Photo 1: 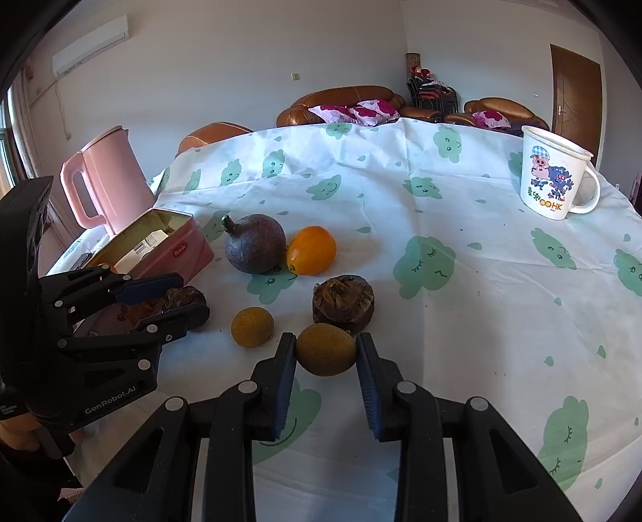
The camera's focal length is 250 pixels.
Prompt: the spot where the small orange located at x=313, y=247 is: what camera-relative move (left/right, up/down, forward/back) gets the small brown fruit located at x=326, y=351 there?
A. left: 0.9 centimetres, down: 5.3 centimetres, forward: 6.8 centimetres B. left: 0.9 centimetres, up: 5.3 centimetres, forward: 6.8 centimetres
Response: B

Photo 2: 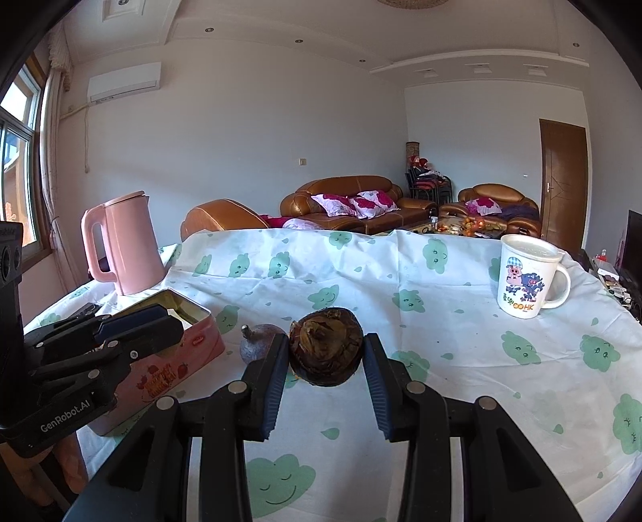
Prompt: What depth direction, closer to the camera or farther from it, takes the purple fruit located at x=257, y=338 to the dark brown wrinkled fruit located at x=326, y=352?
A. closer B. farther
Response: A

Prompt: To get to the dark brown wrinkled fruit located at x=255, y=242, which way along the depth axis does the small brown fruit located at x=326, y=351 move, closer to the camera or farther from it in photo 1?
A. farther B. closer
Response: A

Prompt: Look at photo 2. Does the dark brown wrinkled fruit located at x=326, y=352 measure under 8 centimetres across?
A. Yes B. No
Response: A

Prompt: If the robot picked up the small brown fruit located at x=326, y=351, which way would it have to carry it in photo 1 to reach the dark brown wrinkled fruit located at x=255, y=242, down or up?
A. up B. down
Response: A

